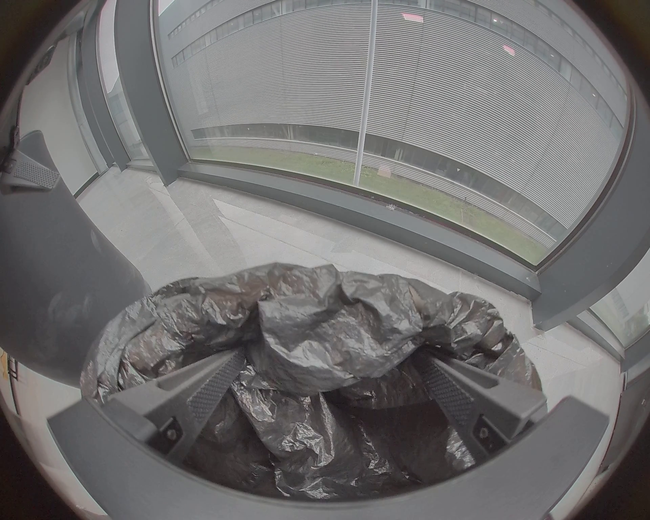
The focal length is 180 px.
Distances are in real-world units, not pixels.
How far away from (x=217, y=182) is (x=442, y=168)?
2.320ft

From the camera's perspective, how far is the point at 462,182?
1.011 feet

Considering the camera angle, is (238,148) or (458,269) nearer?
(458,269)

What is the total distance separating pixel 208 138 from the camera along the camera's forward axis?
1.725 ft

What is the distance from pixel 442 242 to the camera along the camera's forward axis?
0.354 metres

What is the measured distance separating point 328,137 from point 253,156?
291 mm

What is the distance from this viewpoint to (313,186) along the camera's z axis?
46.6cm

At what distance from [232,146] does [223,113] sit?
0.124m

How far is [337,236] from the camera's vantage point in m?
0.419

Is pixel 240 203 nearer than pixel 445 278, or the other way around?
pixel 445 278

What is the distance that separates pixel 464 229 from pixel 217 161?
893 millimetres

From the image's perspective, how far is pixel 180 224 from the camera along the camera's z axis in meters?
0.457

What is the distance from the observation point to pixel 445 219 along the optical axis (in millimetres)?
392

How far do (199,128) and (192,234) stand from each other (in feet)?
1.531

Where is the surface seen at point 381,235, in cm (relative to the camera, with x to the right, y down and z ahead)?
(13.9, -6.1, 41.9)

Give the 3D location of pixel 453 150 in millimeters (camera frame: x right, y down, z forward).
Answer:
(265, -227, 273)

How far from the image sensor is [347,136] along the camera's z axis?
36.0 centimetres

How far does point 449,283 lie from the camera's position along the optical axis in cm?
34.5

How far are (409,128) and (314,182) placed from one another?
28.3 centimetres

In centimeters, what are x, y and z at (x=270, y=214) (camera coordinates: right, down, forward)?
(-15.0, -12.8, 46.7)

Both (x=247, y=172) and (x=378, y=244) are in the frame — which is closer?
(x=378, y=244)
